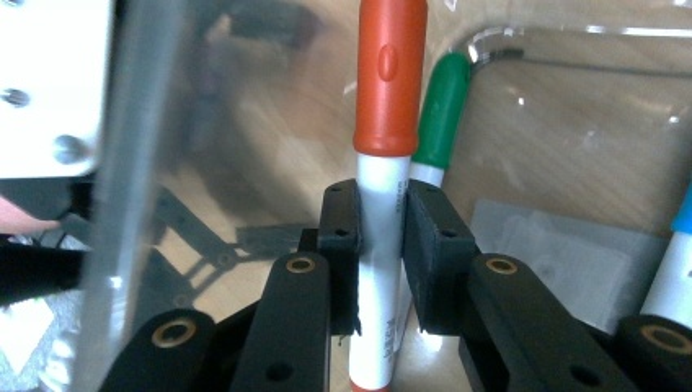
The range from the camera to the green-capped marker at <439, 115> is 14.0 centimeters.
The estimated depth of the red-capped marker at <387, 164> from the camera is 9.4 centimeters.
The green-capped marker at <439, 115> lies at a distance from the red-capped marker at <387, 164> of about 5.7 centimeters.
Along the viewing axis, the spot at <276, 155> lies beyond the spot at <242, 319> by 12.5 centimeters.
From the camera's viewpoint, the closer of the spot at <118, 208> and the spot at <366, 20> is the spot at <366, 20>.
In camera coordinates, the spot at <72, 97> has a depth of 7.6 centimeters.
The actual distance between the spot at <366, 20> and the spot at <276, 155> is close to 11.4 centimeters.
